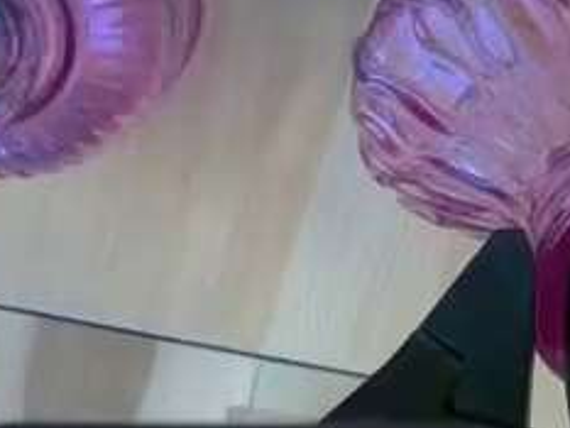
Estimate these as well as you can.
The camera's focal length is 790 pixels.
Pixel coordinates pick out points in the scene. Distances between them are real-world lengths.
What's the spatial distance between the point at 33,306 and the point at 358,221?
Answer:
About 0.102m, straight-line.
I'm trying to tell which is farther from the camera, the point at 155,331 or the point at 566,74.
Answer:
Probably the point at 155,331.
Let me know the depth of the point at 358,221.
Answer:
Depth: 0.267m.
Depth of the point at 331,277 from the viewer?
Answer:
Maybe 0.272m.
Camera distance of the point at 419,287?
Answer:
Depth: 0.275m.
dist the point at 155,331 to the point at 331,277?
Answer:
Looks like 0.057m.
